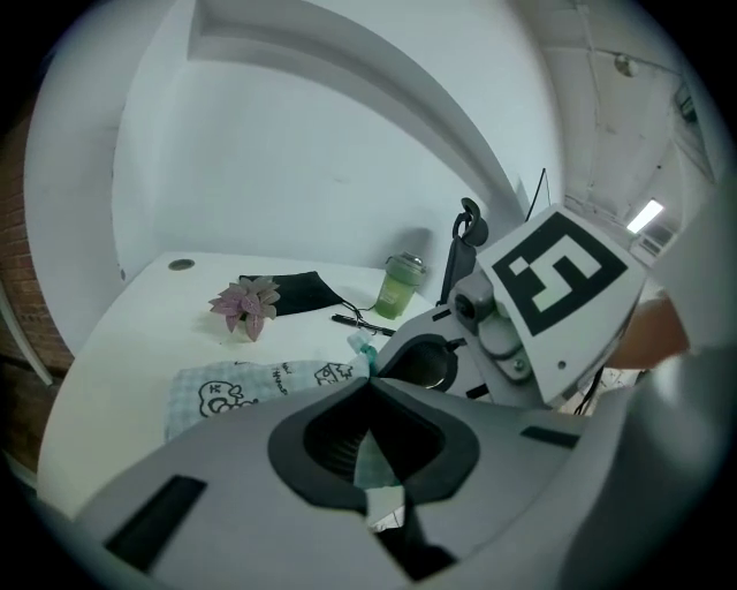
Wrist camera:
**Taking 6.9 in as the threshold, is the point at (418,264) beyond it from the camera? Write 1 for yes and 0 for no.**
1

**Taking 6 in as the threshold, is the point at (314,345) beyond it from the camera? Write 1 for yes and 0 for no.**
1

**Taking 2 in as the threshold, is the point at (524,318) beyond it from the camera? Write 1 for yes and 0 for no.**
1

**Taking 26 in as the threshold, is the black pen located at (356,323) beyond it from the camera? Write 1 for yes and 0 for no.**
0

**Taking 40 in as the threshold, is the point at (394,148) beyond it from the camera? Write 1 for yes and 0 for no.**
0

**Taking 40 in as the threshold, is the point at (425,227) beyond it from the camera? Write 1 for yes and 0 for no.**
0

